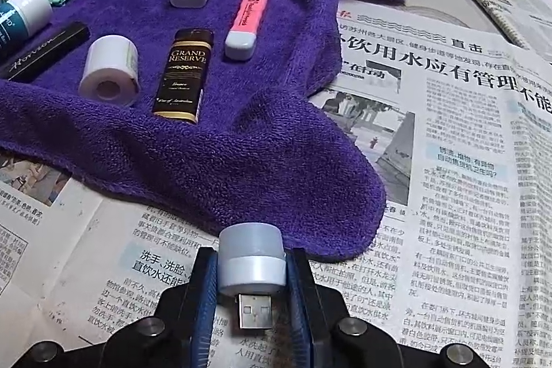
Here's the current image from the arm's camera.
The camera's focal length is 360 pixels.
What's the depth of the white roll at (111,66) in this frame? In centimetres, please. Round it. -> approx. 15 centimetres
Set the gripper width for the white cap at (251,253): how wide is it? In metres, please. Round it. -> approx. 0.02 metres
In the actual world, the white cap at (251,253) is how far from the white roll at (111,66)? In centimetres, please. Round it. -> approx. 10 centimetres
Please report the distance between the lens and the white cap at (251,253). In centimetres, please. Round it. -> approx. 11 centimetres
